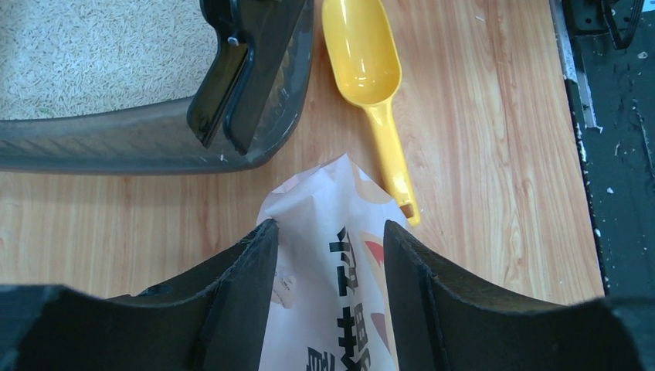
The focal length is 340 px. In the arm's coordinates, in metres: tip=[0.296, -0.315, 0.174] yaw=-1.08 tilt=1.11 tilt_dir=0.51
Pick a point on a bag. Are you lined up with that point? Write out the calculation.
Bag: at (330, 209)
Where the gripper would land if lowered vertically: (330, 227)
Error right in the image ~ 0.001 m
Error up in the image ~ 0.006 m
Image right, in the arm's axes = (cos(yaw), sin(yaw)) = (cos(-1.08), sin(-1.08)) = (0.471, -0.882)
Image up, in the arm's axes = (-sin(yaw), cos(yaw)) = (0.882, 0.471)
Move = error right * image right + error up * image up = 0.001 * (0.471, -0.882) + 0.006 * (0.882, 0.471) = (0.006, 0.002) m
Goal = tip + move = (0.296, -0.315) + (0.006, 0.002) = (0.302, -0.313) m
Length of the move = sqrt(0.006**2 + 0.002**2) = 0.006 m
Lined up (within 0.02 m)? 0.006 < 0.02, so yes
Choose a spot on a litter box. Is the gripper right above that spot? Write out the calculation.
Litter box: at (135, 139)
Where the gripper would land if lowered vertically: (330, 227)
Error right in the image ~ -0.141 m
Error up in the image ~ 0.069 m
Image right, in the arm's axes = (cos(yaw), sin(yaw)) = (cos(-1.08), sin(-1.08)) = (0.471, -0.882)
Image up, in the arm's axes = (-sin(yaw), cos(yaw)) = (0.882, 0.471)
Move = error right * image right + error up * image up = -0.141 * (0.471, -0.882) + 0.069 * (0.882, 0.471) = (-0.006, 0.157) m
Goal = tip + move = (0.296, -0.315) + (-0.006, 0.157) = (0.290, -0.158) m
Length of the move = sqrt((-0.006)**2 + 0.157**2) = 0.157 m
Lined up (within 0.02 m)? 0.157 >= 0.02, so no
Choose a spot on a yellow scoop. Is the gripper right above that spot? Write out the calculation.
Yellow scoop: at (360, 42)
Where the gripper would land if lowered vertically: (330, 227)
Error right in the image ~ 0.021 m
Error up in the image ~ 0.182 m
Image right, in the arm's axes = (cos(yaw), sin(yaw)) = (cos(-1.08), sin(-1.08)) = (0.471, -0.882)
Image up, in the arm's axes = (-sin(yaw), cos(yaw)) = (0.882, 0.471)
Move = error right * image right + error up * image up = 0.021 * (0.471, -0.882) + 0.182 * (0.882, 0.471) = (0.170, 0.067) m
Goal = tip + move = (0.296, -0.315) + (0.170, 0.067) = (0.466, -0.248) m
Length of the move = sqrt(0.170**2 + 0.067**2) = 0.183 m
Lined up (within 0.02 m)? 0.183 >= 0.02, so no
